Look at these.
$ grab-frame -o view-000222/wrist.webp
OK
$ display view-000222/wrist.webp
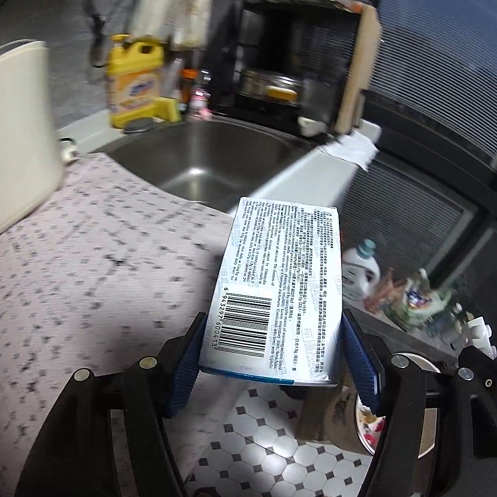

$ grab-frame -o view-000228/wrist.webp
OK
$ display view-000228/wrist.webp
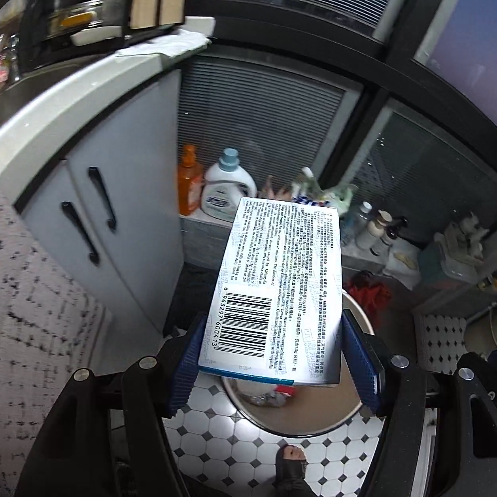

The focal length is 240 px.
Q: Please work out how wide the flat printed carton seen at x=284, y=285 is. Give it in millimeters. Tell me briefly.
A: 63 mm wide.
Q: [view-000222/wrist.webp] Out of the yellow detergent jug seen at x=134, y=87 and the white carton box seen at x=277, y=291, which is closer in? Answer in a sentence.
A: It's the white carton box.
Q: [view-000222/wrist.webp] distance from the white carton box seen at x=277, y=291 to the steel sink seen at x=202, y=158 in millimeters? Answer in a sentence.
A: That's roughly 559 mm.
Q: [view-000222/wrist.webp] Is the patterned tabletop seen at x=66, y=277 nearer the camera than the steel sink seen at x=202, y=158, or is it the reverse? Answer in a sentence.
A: It's the patterned tabletop.
